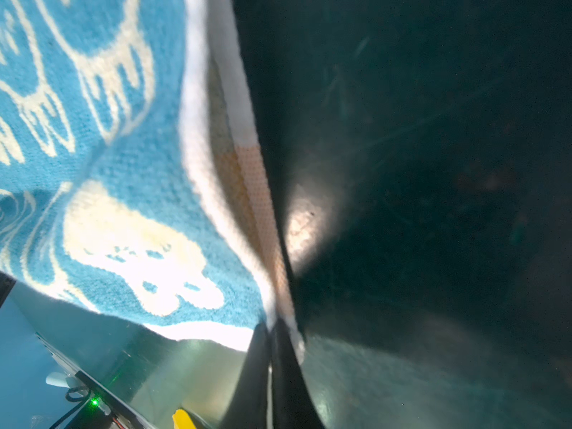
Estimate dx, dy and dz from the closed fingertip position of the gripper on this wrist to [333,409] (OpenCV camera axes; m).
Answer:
(0.031, 0.036, 0.019)

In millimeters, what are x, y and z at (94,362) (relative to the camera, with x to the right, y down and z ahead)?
(-294, 211, 350)

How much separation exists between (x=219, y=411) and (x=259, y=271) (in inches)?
6.60

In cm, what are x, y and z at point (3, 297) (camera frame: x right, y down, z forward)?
(-22.4, 6.2, 17.2)

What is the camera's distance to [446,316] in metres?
0.07

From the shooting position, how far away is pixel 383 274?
0.07 meters

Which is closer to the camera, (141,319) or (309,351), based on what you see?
(309,351)

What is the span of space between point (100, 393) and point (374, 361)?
0.58 meters

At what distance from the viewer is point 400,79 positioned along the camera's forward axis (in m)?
0.05

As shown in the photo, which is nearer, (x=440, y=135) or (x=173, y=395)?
(x=440, y=135)

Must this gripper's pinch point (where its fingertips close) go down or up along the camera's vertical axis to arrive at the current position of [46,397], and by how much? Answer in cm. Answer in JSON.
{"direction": "down", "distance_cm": 41.8}

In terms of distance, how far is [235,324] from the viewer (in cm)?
10.3

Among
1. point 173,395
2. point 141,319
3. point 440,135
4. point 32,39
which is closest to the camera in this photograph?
point 440,135

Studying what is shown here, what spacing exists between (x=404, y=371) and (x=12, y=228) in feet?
0.77

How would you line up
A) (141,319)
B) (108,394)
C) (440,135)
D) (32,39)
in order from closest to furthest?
(440,135) < (32,39) < (141,319) < (108,394)

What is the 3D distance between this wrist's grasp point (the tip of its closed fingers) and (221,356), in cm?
6.2

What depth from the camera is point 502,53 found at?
4.1 centimetres

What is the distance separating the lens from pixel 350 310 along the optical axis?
0.268 ft

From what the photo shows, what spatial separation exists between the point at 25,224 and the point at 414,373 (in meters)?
0.22

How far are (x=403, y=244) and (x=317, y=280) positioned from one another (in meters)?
0.03

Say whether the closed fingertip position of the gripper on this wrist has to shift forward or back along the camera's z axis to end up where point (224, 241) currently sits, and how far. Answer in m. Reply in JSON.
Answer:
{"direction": "back", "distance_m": 0.018}

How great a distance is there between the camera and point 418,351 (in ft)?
0.26

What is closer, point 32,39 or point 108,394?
point 32,39

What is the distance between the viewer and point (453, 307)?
0.07 metres

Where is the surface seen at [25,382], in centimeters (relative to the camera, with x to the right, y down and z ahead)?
(-66.5, 40.1, 56.9)

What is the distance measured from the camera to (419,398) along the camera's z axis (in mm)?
88

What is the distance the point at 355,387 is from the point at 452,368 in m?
0.04
